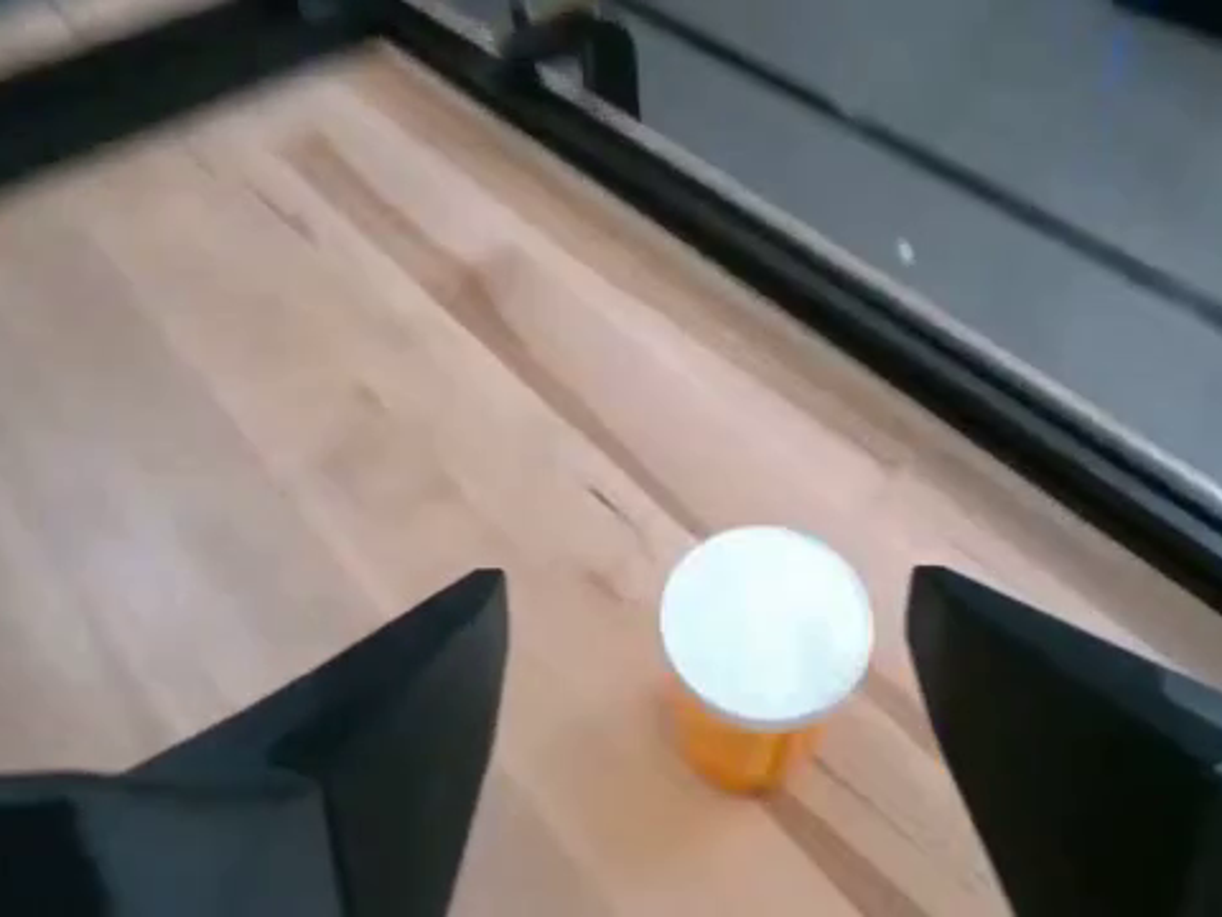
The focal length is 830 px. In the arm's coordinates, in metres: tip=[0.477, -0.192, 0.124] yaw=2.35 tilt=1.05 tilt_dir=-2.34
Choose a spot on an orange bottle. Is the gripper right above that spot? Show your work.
Orange bottle: pixel (765, 648)
Going straight down, the gripper lands at: (704, 853)
Error right in the picture: about 0.012 m
Error up in the picture: about 0.023 m
Picture right, in the arm's axes = (cos(yaw), sin(yaw)) = (cos(2.35), sin(2.35)) = (-0.703, 0.711)
Picture up, in the arm's axes = (-sin(yaw), cos(yaw)) = (-0.711, -0.703)
Move = error right * picture right + error up * picture up = 0.012 * (-0.703, 0.711) + 0.023 * (-0.711, -0.703) = (-0.025, -0.008) m
Goal = tip + move = (0.477, -0.192) + (-0.025, -0.008) = (0.452, -0.200) m
Distance to move = sqrt((-0.025)^2 + (-0.008)^2) = 0.026 m
Lined up (within 0.02 m)? 0.026 >= 0.02, so no
